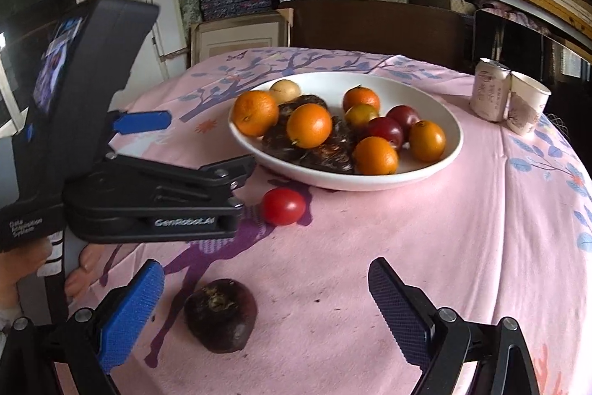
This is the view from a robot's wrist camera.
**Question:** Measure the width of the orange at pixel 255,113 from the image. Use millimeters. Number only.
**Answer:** 45

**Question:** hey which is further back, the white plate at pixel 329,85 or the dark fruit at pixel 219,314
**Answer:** white plate

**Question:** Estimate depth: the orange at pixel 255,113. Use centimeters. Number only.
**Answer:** 23.5

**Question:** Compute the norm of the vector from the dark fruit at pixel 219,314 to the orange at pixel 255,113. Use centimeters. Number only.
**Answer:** 17.5

